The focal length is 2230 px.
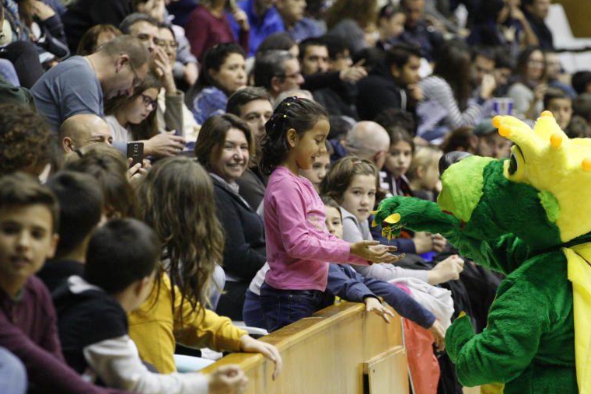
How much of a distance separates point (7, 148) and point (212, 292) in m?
3.06

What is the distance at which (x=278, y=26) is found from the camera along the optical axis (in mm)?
17402

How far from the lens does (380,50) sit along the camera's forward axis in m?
17.0

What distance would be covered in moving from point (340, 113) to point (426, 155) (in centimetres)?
208

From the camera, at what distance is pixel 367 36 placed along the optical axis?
19.0m

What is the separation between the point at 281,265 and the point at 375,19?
11.1 metres

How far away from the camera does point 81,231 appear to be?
5.89 meters

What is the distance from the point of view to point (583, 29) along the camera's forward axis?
88.7 feet

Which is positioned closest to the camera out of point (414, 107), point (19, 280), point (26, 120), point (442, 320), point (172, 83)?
point (19, 280)

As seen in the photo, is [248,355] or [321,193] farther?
[321,193]

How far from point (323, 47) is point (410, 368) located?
5626mm

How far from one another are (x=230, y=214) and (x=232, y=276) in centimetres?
31

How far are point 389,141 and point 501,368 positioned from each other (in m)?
5.00

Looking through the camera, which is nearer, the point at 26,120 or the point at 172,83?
the point at 26,120

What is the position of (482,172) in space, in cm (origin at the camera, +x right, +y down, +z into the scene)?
(64, -8, 764)

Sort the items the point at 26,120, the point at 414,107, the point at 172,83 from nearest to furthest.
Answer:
the point at 26,120 → the point at 172,83 → the point at 414,107

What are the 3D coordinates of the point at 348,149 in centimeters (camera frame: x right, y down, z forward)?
(29, -26, 1234)

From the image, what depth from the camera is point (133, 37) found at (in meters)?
10.2

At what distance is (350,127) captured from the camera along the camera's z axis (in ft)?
44.0

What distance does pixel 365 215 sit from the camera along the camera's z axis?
10.2 m

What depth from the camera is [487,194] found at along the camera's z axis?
24.7 ft

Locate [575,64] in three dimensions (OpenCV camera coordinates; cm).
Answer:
(309, -147, 2455)

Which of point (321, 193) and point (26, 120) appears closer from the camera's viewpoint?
point (26, 120)
